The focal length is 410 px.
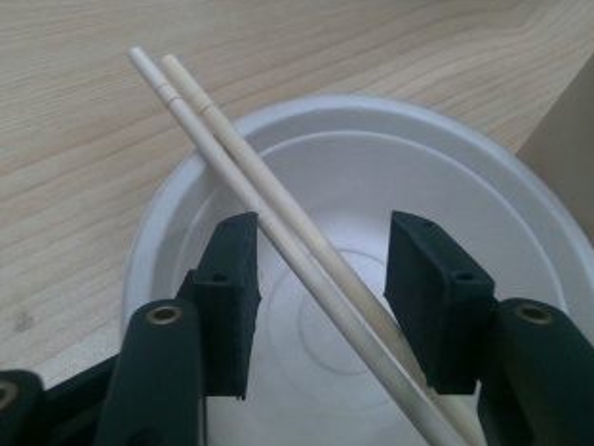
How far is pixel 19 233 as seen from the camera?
149 mm

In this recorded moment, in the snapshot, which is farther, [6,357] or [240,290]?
[6,357]

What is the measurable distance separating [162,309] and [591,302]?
0.119 metres

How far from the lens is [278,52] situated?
0.209 metres

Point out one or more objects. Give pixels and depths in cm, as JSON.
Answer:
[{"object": "white disposable bowl", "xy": [374, 166], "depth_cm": 15.1}]

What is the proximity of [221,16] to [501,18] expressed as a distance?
0.164 metres

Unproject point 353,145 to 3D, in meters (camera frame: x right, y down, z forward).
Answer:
(0.020, -0.027, 0.146)

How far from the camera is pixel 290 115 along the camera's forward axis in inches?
5.27

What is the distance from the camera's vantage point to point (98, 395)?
0.209ft

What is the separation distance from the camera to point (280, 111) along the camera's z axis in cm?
13.5

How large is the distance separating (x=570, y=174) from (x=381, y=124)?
0.058 m

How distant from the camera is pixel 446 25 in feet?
0.778

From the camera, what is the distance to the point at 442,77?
21.8 cm

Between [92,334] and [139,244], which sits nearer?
[139,244]

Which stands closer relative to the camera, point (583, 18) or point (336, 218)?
point (336, 218)

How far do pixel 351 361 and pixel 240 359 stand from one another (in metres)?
0.083

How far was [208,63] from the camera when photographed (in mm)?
199

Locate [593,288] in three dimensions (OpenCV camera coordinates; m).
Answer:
(0.085, 0.019, 0.120)
